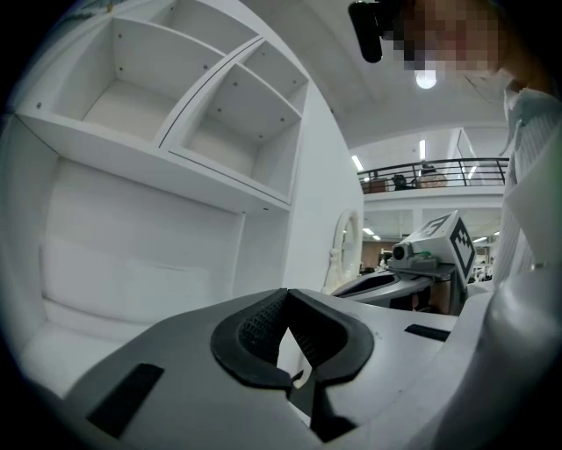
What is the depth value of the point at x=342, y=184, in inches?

46.3 inches, roughly.

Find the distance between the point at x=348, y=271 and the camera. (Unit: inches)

Estimated at 45.2 inches.

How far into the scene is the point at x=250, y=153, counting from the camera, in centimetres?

49.6 centimetres.

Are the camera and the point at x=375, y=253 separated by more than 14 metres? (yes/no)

No.

